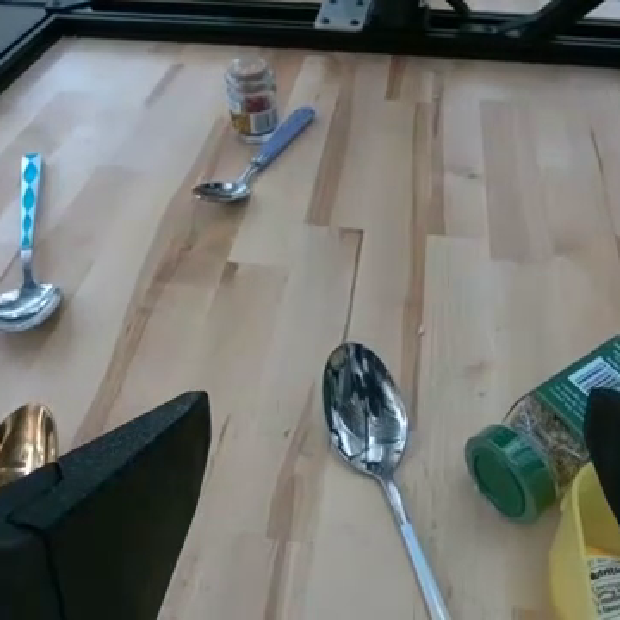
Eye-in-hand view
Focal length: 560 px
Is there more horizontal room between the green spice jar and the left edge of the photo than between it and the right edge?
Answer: Yes
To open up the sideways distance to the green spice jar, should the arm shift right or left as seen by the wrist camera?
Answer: Left
